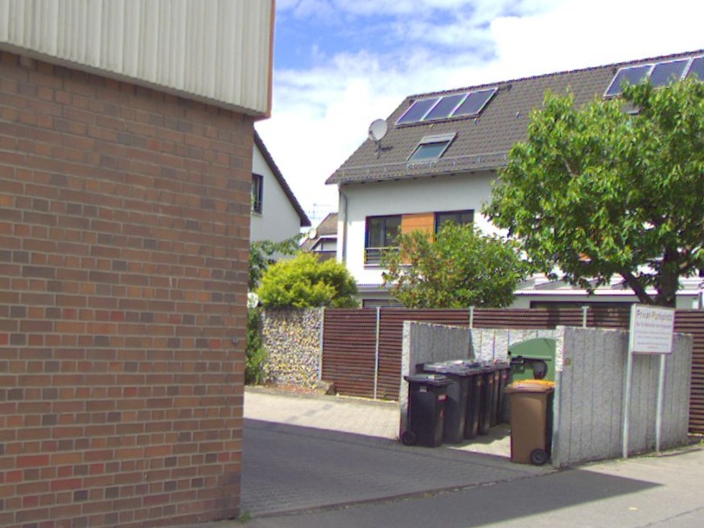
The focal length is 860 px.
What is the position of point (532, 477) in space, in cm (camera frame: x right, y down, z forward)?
(192, 219, 943)

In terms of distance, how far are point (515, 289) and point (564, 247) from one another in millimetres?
9403

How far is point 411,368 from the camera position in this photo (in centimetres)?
1191

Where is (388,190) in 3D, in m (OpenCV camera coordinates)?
(1.32, -2.41, 30.86)

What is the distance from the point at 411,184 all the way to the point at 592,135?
15.2 m

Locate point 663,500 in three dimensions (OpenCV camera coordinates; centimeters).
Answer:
(290, 215, 856)

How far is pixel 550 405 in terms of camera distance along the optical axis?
10616 mm

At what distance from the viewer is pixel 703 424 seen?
14.2 metres

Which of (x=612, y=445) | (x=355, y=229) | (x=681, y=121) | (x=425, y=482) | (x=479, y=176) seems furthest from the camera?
(x=355, y=229)

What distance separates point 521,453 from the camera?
1055 centimetres

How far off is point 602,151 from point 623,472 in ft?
23.3

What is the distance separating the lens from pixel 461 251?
62.1 ft

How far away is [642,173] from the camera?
1494 cm

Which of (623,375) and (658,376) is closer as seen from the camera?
(623,375)

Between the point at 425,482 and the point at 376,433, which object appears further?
the point at 376,433

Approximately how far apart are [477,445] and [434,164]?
19.0 metres

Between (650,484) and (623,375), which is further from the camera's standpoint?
(623,375)

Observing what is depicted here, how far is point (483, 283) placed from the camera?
2253 cm

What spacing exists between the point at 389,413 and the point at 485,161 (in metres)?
15.0

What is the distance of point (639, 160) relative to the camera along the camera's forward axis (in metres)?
14.7

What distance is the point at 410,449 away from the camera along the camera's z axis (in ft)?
35.8

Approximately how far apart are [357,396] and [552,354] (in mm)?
6636

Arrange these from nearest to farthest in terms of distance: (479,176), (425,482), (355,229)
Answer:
(425,482) → (479,176) → (355,229)
